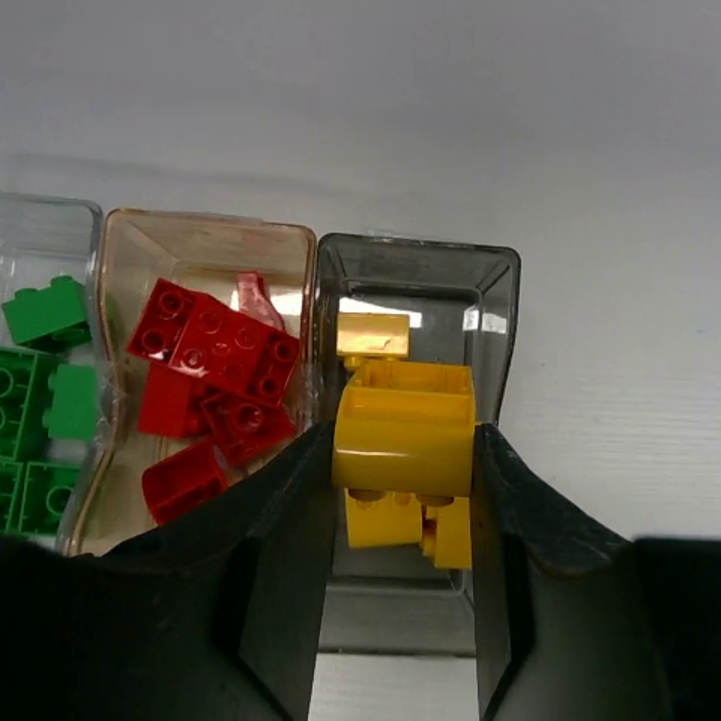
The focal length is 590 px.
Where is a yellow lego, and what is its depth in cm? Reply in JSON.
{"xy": [407, 413], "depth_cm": 13.5}
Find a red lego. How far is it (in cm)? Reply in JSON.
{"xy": [184, 479], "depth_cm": 24.0}
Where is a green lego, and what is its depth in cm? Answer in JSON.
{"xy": [44, 319], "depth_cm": 24.6}
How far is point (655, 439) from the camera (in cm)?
29.8
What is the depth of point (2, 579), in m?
0.036
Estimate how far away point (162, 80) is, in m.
0.291
